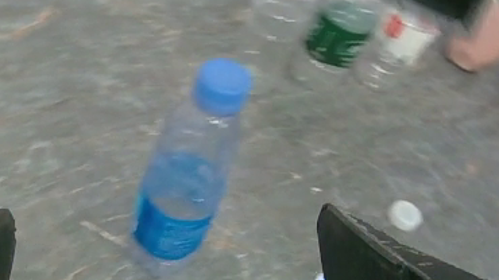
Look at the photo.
I want to know how far the blue cap located at (x=223, y=84) is from the camera. It's 12.1 inches away.
check: width of the blue cap located at (x=223, y=84) < 3 inches? True or false? True.
Is the width of the blue bottle located at (x=184, y=185) above 0.93 inches? True or false? True.
How far from the camera would you say the blue bottle located at (x=184, y=185) is? The blue bottle located at (x=184, y=185) sits about 14.1 inches away.
Q: distance between the blue cap located at (x=223, y=84) and the blue bottle located at (x=184, y=185)? Somewhere around 3.2 inches.
